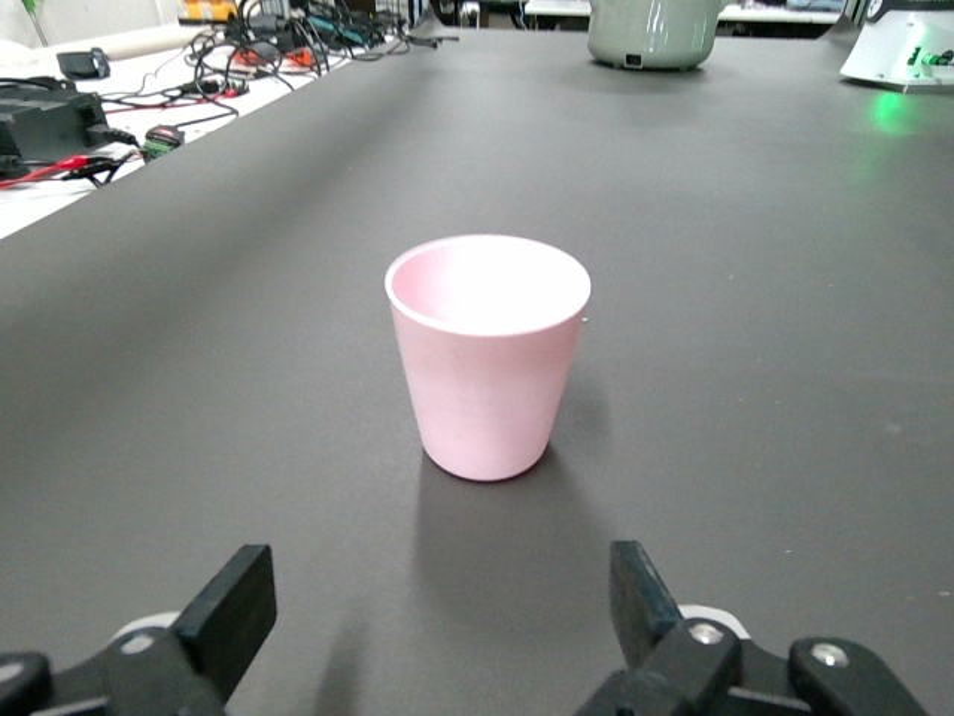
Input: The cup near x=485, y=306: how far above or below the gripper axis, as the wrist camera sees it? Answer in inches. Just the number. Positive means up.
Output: 3.1
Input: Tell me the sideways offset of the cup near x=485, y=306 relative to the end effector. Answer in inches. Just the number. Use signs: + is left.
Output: -0.5
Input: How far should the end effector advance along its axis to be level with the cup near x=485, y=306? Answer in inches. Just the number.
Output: 3.7
